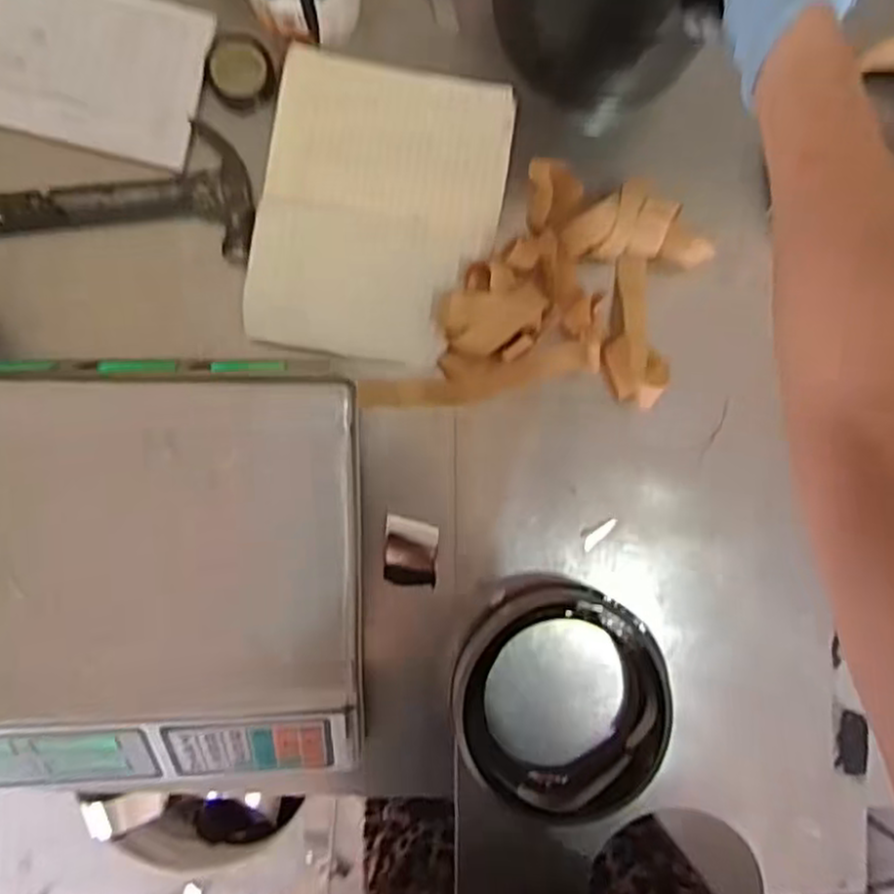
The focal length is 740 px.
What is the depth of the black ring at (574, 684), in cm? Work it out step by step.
Endpoints: (557, 575), (557, 824)
True size ~ 20.6 cm
Size in pixels = 824 - 575 = 249 px
Depth = focal length * true size / size in pixels = 740 * 20.6 / 249 = 61.2 cm
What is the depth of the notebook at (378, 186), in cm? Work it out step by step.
Endpoints: (400, 68), (348, 358)
True size ~ 24.6 cm
Size in pixels = sqrt((400 - 348)**2 + (358 - 68)**2) = 295 px
Depth = focal length * true size / size in pixels = 740 * 24.6 / 295 = 61.7 cm
